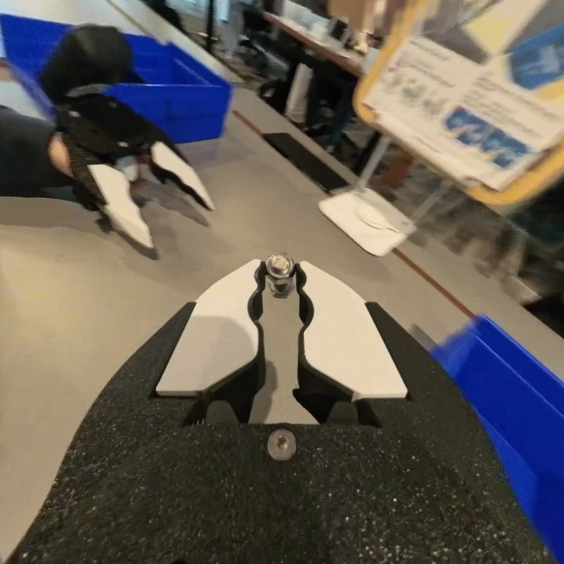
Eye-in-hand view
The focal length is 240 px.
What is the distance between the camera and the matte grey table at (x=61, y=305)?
24 centimeters.
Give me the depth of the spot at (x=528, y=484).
28 centimeters.
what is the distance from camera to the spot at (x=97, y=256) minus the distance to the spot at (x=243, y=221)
-12 centimeters.
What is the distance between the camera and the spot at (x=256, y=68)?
344 centimeters.
